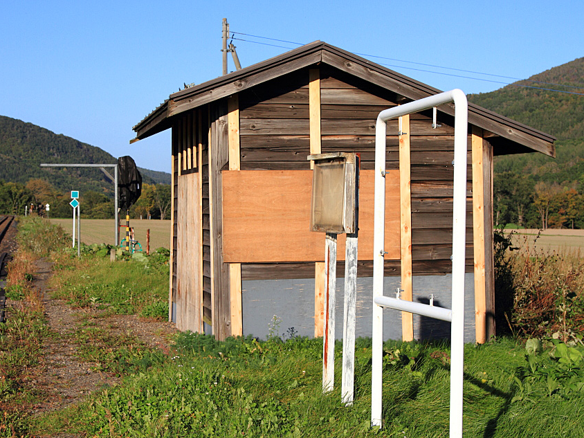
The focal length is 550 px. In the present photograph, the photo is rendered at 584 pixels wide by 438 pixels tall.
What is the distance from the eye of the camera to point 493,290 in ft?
24.8

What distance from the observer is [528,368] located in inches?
229

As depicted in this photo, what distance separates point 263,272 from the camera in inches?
273

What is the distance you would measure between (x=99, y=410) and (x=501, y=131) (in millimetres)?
5702

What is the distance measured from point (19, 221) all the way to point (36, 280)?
5135cm

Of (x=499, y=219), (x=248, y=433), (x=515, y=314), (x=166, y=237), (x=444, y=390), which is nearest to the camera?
(x=248, y=433)

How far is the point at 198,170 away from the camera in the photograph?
7771 millimetres

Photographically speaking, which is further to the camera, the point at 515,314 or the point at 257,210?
the point at 515,314

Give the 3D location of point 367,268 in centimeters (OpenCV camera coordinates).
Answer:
(98, 64, 719)

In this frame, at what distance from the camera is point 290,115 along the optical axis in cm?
704

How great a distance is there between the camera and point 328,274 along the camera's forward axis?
4.76 m

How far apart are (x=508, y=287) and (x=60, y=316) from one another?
7.68 m

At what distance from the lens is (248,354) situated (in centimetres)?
629

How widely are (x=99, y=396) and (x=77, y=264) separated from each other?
40.2 feet

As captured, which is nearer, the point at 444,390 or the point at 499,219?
the point at 444,390

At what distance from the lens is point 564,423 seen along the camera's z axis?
4.50 meters

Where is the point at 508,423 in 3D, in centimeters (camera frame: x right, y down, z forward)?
(174, 164, 448)

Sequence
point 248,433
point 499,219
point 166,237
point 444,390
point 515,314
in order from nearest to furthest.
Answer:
point 248,433, point 444,390, point 515,314, point 499,219, point 166,237

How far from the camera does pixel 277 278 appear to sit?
6.95 metres

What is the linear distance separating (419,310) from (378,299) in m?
0.53

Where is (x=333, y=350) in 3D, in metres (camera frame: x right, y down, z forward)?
(0.35, 1.12, 4.71)

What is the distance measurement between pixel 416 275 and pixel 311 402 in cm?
334
